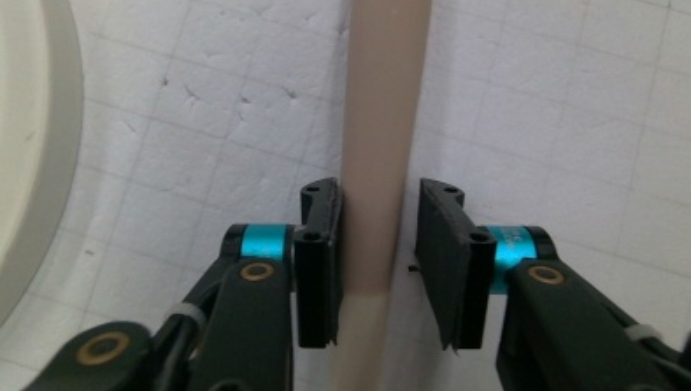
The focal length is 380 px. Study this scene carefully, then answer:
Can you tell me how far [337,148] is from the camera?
0.113 meters

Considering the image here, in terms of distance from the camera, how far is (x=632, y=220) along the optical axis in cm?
11.3

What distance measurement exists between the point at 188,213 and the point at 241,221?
0.052 feet

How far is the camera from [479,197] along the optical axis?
0.113m

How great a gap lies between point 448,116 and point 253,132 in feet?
0.192

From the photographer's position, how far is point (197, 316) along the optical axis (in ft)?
0.207

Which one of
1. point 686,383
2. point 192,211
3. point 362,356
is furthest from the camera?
point 192,211

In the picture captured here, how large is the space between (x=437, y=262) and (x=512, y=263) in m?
0.015

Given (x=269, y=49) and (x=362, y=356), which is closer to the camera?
(x=362, y=356)

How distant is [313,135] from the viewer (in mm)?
113

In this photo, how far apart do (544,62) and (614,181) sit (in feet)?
0.136

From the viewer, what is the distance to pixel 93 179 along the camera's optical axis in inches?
4.40

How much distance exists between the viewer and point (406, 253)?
0.111 meters

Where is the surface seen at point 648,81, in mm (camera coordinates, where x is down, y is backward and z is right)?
(-35, -116, 93)

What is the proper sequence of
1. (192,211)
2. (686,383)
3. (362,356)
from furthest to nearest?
(192,211)
(362,356)
(686,383)

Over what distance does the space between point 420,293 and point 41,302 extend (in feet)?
0.359

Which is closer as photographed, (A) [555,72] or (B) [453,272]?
(B) [453,272]

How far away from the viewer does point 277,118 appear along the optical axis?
0.114 meters

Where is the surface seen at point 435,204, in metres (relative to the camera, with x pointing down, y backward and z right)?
(0.002, -0.083, 0.019)

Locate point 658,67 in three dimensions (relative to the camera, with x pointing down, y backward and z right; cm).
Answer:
(-3.9, -11.6, 9.6)

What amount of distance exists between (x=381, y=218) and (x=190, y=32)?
8.4cm

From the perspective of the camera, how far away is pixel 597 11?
0.386 feet
